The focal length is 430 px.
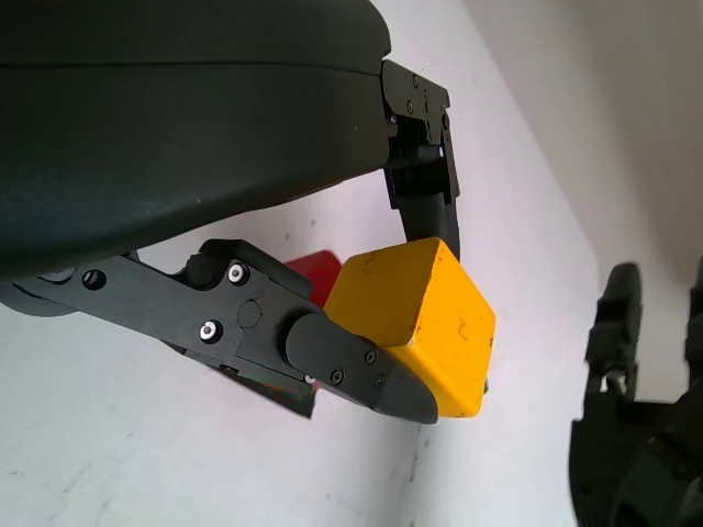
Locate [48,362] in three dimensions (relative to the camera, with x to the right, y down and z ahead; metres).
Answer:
(-0.103, 0.035, 0.146)

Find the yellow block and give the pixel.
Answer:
(423, 318)

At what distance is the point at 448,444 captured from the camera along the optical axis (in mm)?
334

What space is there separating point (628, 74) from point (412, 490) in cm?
49.7

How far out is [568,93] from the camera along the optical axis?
20.75 inches

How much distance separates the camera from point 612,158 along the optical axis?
58.0 centimetres

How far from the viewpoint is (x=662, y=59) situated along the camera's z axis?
0.458 m

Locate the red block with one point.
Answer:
(313, 276)

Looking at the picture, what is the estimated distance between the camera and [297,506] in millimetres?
219

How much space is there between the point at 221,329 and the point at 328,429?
0.601 ft

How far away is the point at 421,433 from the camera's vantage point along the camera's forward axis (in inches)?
12.19

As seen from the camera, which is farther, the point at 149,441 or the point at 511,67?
the point at 511,67

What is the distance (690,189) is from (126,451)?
700 mm

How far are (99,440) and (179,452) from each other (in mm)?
33

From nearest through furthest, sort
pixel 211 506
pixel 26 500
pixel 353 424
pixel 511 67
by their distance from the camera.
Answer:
1. pixel 26 500
2. pixel 211 506
3. pixel 353 424
4. pixel 511 67

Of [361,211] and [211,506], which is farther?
[361,211]

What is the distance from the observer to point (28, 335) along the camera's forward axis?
0.470 feet

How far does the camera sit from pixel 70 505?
0.146 meters

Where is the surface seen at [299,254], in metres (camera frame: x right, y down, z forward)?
(-0.028, -0.003, 0.238)
